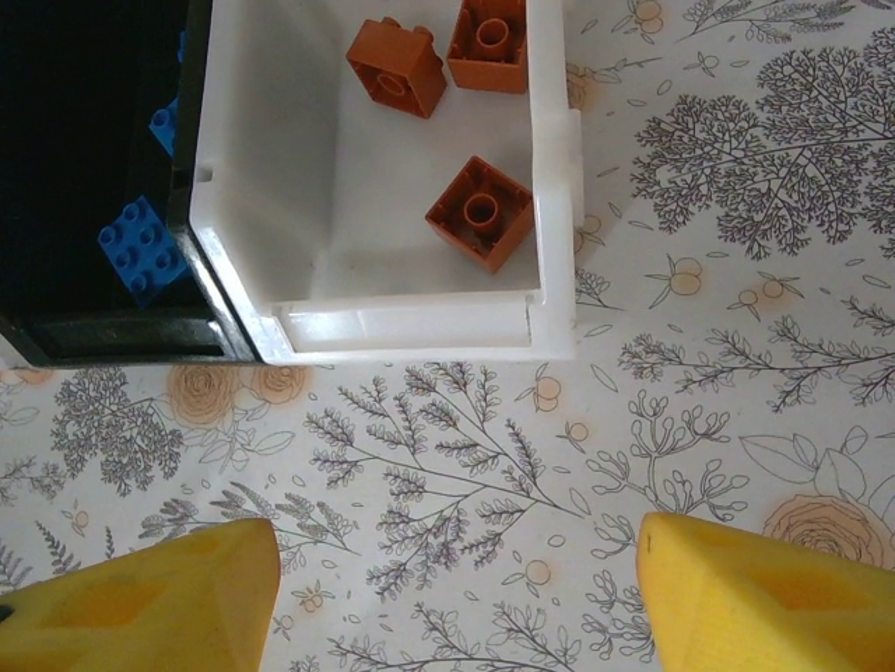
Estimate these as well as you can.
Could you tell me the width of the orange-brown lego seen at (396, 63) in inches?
about 1.7in

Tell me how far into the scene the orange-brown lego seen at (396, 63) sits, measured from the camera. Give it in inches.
about 8.6in

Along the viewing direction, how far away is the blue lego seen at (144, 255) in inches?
about 9.9in

